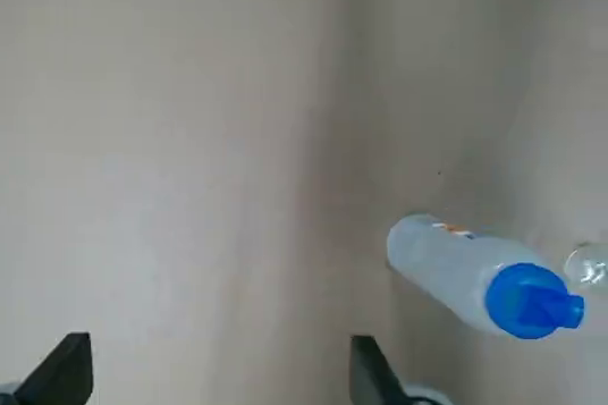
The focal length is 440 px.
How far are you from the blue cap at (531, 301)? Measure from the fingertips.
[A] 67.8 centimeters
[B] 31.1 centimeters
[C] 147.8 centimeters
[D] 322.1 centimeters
B

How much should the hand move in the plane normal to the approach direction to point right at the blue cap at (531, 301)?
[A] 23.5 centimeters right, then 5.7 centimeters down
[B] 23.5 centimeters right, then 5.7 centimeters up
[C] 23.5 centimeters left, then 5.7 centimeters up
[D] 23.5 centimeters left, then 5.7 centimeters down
A

